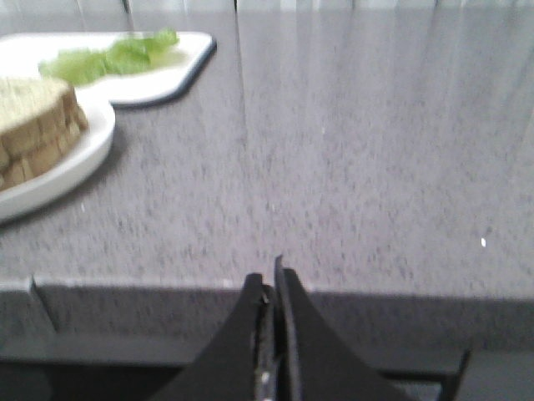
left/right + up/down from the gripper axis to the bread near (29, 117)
15.3 centimetres to the left; 2.2 centimetres up
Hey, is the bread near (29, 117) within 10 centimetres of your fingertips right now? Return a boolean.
False
